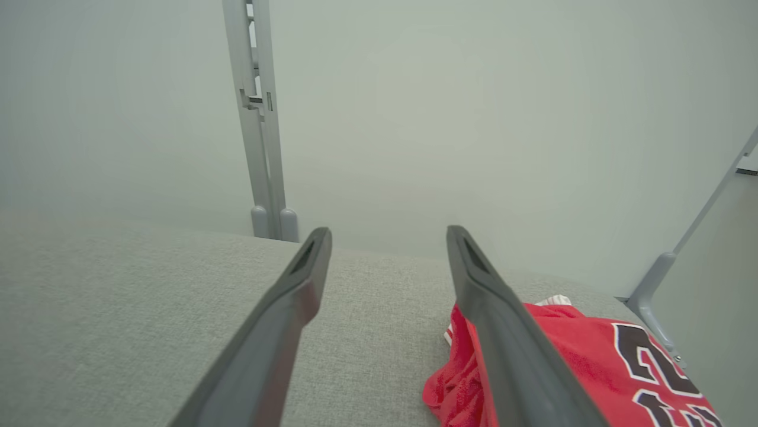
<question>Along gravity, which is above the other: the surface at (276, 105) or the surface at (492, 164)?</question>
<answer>the surface at (276, 105)</answer>
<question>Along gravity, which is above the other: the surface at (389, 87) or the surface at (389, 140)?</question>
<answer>the surface at (389, 87)</answer>
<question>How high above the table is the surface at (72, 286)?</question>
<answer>about 0.0cm</answer>
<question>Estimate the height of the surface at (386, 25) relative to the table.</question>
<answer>about 29.0cm</answer>
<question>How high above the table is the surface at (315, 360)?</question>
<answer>about 0.0cm</answer>
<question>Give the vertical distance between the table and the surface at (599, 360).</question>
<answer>about 5.6cm</answer>
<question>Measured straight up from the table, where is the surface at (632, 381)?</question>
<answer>about 5.0cm</answer>
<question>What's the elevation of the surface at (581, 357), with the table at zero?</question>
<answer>about 5.4cm</answer>
